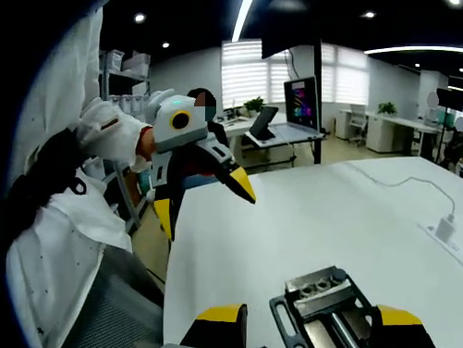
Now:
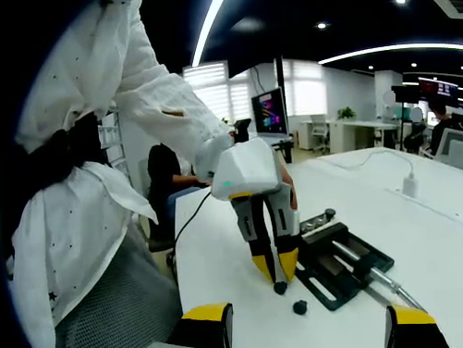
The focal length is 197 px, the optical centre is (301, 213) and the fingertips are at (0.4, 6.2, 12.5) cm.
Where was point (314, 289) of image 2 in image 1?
out of view
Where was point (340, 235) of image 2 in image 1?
[343, 306]
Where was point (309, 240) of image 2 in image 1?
[302, 309]
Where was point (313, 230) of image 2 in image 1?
[310, 297]
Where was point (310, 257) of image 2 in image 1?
[302, 327]
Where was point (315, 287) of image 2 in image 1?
out of view
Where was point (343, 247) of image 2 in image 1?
[342, 325]
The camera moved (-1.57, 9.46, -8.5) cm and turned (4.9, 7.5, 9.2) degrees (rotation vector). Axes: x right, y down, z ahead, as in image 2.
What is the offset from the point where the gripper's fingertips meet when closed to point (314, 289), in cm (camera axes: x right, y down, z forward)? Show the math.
In image 1: out of view, so can't triangulate
Estimated depth ≈ 25.7 cm
Right of the camera ≈ 1.9 cm
Down from the camera ≈ 10.5 cm
Offset = (right, down, depth) - fingertips = (1.9, 10.5, 25.7) - (0.4, 6.2, 12.5) = (1.5, 4.3, 13.2) cm
If I closed now, would that point be between the fingertips? no
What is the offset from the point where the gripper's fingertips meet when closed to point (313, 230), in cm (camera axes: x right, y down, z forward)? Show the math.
In image 1: (310, 297)
Lens distortion: small
Corrected for the turn = (310, 297) rotated by (-4.9, -7.5, -9.2) degrees = (299, 317)
Shift in y = 317 - 230 = 87 px
Pixels from centre = 317 - 213 = 104 px
Depth = (focal length × move down - pixels from centre × move ahead) / shift = (197 × 9.46 - 104 × (-8.5)) / 87 = (1863.62 - (-884)) / 87 = 2747.62 / 87 = 31.6 cm
Right of the camera = (x - centre x) × depth / focal length = (313 - 301) × 31.6 / 197 = 1.9 cm
Down from the camera = (y - centre y) × depth / focal length = (230 - 213) × 31.6 / 197 = 2.7 cm
Offset = (right, down, depth) - fingertips = (1.9, 2.7, 31.6) - (0.4, 6.2, 12.5) = (1.5, -3.5, 19.1) cm
If I closed now, would that point be between the fingertips? no
